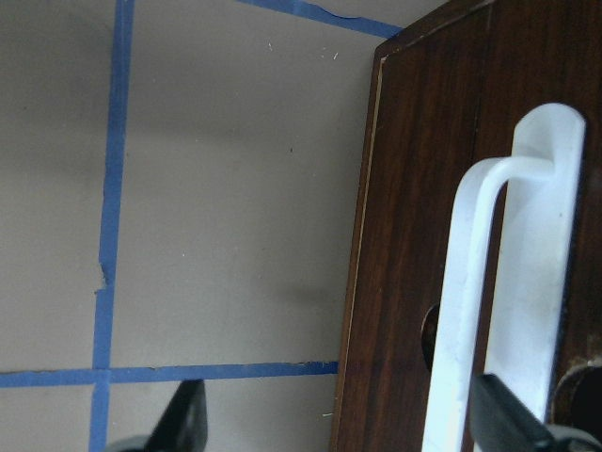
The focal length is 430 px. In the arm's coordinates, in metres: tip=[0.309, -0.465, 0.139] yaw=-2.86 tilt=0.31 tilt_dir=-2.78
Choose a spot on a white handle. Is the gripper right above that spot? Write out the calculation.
White handle: at (542, 167)
Going straight down, the gripper lands at: (258, 299)
Gap right in the image ≈ 0.069 m
Gap up in the image ≈ 0.079 m
Image right, in the arm's axes = (cos(yaw), sin(yaw)) = (cos(-2.86), sin(-2.86)) = (-0.961, -0.278)
Image up, in the arm's axes = (-sin(yaw), cos(yaw)) = (0.278, -0.961)
Move = gap right * image right + gap up * image up = 0.069 * (-0.961, -0.278) + 0.079 * (0.278, -0.961) = (-0.044, -0.095) m
New position = tip + move = (0.309, -0.465) + (-0.044, -0.095) = (0.265, -0.560) m
Length of the move = sqrt((-0.044)^2 + (-0.095)^2) = 0.105 m
Lined up (within 0.02 m)? 0.105 >= 0.02, so no
